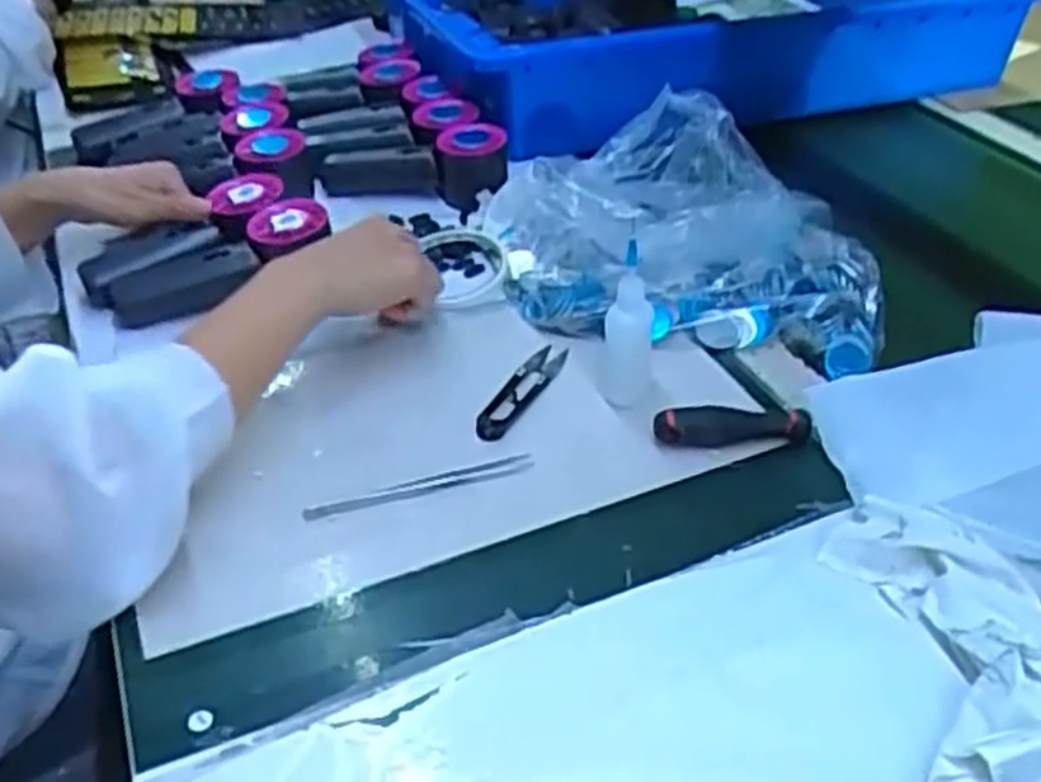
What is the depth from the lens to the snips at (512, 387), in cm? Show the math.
Edges: (566, 348), (483, 441)
Real size across the line of sight ≈ 7.9 cm
Size in pixels = √((566 − 483)² + (441 − 348)²) = 125 px
Focal length ≈ 1010 px
Depth = focal length × real size / size in pixels = 1010 × 7.9 / 125 = 63.8 cm
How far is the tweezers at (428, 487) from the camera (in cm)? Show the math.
Edges: (303, 516), (530, 458)
Real size across the line of sight ≈ 13.3 cm
Size in pixels = √((530 − 303)² + (516 − 458)²) = 234 px
Depth = focal length × real size / size in pixels = 1010 × 13.3 / 234 = 57.4 cm
